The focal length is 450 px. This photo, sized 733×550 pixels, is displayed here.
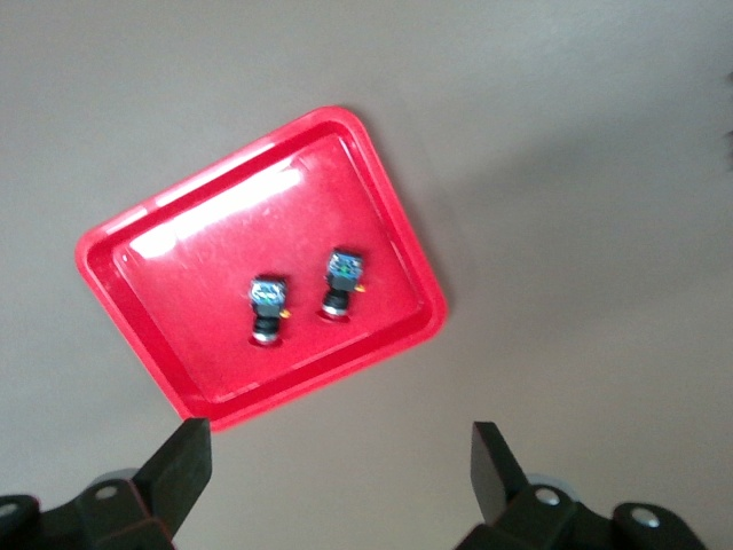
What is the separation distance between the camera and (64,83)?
1.431 ft

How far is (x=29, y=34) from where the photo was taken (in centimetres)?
42.4

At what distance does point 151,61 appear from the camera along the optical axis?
43.2 cm

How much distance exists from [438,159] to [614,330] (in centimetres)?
29.1

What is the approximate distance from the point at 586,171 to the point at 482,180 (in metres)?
0.111

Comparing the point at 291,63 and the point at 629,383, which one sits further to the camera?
the point at 629,383

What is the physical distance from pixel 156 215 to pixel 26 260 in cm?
16.5

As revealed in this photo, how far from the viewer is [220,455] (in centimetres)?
55.9

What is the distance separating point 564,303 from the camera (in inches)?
20.08

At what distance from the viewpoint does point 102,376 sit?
0.526 meters

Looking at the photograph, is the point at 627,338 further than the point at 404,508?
No

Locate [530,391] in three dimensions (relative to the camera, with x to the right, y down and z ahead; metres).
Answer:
(0.196, 0.136, 0.541)

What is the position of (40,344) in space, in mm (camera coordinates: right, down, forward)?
(-384, 75, 513)

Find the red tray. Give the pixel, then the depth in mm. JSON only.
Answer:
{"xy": [195, 246], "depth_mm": 485}

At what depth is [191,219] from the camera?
0.477m

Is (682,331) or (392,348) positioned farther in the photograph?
(682,331)

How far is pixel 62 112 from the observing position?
44.4 centimetres

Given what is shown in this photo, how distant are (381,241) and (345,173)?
82mm
